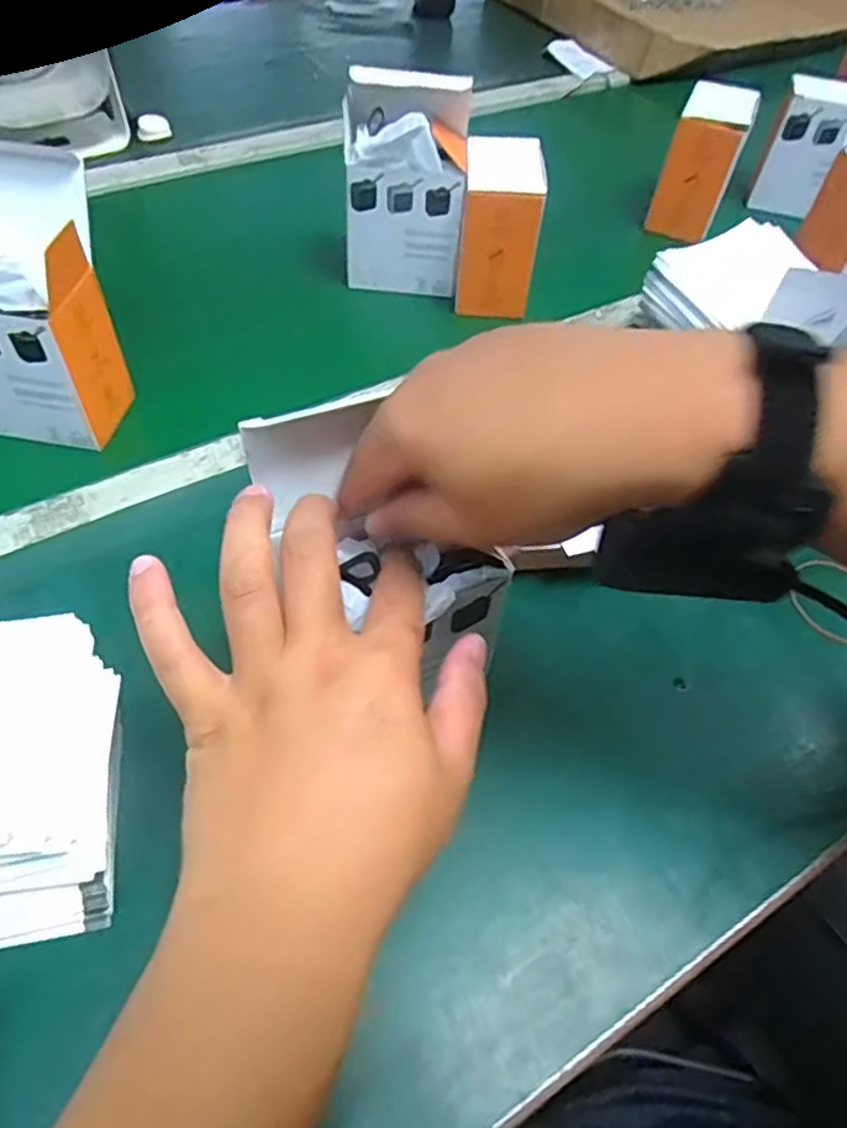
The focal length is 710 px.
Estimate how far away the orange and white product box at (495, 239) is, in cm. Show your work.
Edges: (510, 137), (495, 318)
Physical size ≈ 16.1 cm
Size in the image = √((510 − 495)² + (318 − 137)²) = 182 px
Depth = focal length × physical size ÷ size in the image = 710 × 16.1 ÷ 182 = 62.8 cm
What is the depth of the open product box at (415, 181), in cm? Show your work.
Edges: (409, 70), (393, 293)
Physical size ≈ 19.1 cm
Size in the image = √((409 − 393)² + (293 − 70)²) = 224 px
Depth = focal length × physical size ÷ size in the image = 710 × 19.1 ÷ 224 = 60.5 cm
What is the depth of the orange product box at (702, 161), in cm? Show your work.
Edges: (732, 85), (670, 240)
Physical size ≈ 17.1 cm
Size in the image = √((732 − 670)² + (240 − 85)²) = 167 px
Depth = focal length × physical size ÷ size in the image = 710 × 17.1 ÷ 167 = 72.7 cm
